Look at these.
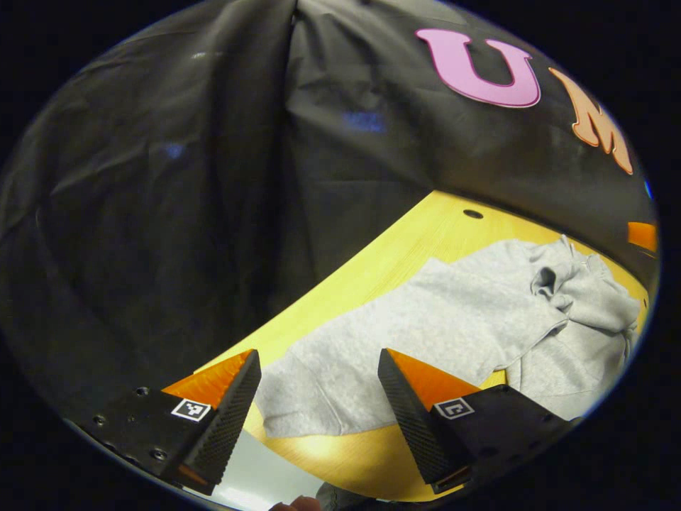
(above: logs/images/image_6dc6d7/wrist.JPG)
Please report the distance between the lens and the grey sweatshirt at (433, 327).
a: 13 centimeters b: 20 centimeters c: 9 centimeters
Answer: b: 20 centimeters
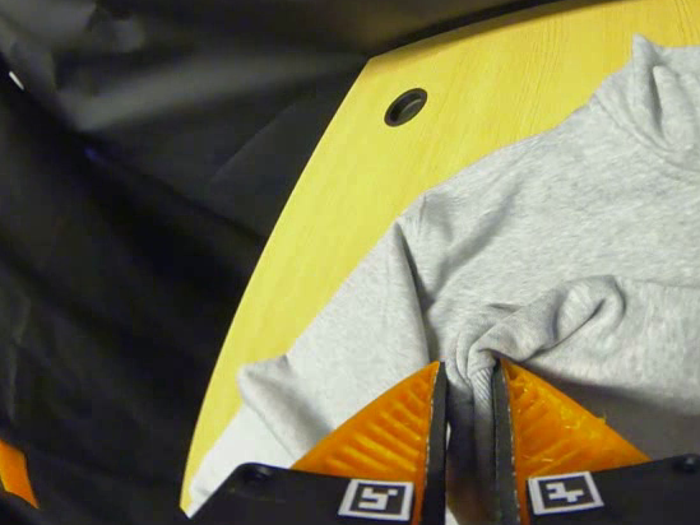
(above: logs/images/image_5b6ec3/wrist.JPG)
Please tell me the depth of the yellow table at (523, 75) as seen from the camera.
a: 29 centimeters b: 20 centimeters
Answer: a: 29 centimeters
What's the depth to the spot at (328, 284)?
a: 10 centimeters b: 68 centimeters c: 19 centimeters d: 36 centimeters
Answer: d: 36 centimeters
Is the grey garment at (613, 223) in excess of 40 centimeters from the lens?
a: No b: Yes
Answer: a: No
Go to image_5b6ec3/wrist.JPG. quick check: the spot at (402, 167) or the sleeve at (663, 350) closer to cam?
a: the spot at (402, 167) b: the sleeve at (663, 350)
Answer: b: the sleeve at (663, 350)
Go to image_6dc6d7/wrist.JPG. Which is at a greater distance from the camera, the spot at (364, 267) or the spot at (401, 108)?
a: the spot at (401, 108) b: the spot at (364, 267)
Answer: a: the spot at (401, 108)
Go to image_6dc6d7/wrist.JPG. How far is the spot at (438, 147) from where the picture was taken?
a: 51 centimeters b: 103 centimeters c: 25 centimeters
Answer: a: 51 centimeters
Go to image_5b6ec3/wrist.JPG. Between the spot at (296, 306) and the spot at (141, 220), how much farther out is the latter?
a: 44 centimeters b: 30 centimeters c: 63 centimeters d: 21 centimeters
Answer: b: 30 centimeters
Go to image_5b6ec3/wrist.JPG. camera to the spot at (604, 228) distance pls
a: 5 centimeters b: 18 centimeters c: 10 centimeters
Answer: b: 18 centimeters
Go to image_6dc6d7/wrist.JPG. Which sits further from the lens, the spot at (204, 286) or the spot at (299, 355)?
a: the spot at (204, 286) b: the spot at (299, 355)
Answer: a: the spot at (204, 286)
